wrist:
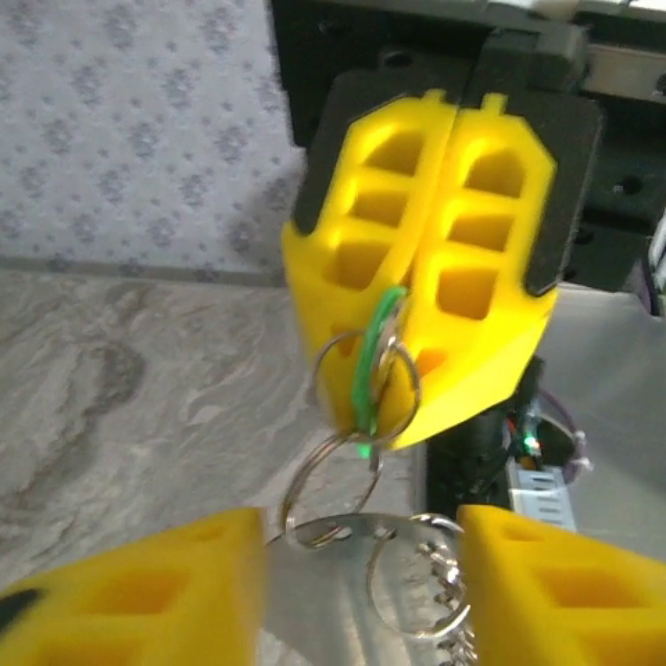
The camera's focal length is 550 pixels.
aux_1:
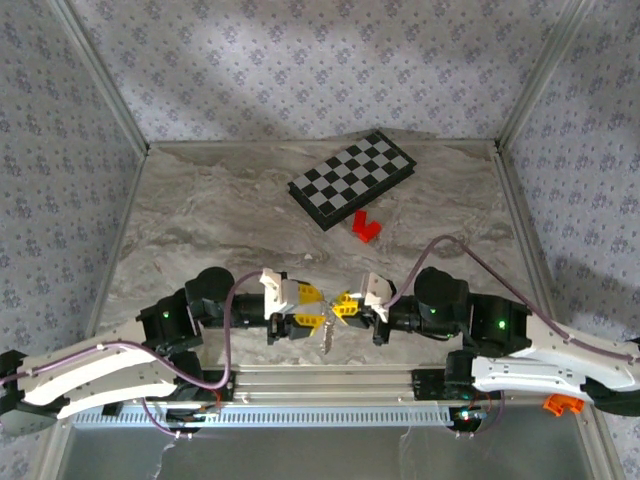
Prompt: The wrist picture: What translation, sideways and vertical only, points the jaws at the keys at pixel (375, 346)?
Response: 0.2 centimetres right, then 3.3 centimetres up

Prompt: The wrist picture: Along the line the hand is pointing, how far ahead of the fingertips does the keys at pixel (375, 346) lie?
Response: 0.9 centimetres

